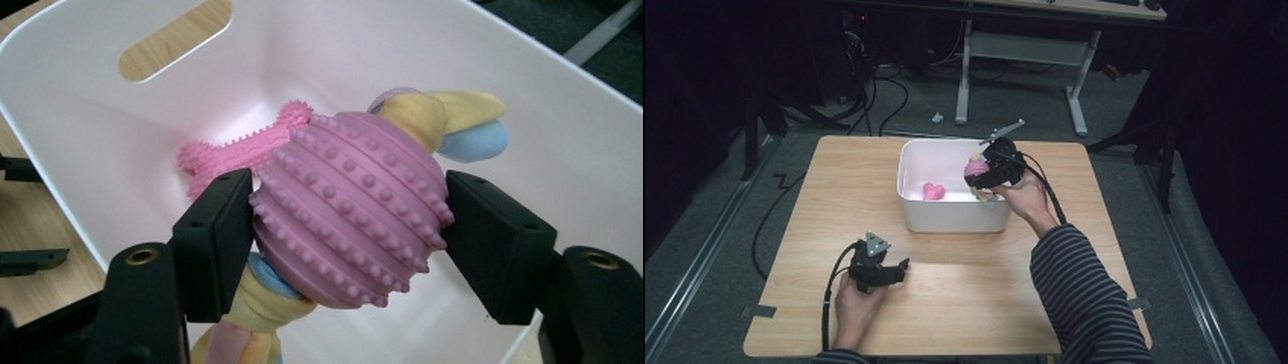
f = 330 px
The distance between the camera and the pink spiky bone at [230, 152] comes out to 25.1 centimeters.
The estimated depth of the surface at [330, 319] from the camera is 23.1 centimeters.
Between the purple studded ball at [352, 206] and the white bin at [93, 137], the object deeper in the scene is the white bin.
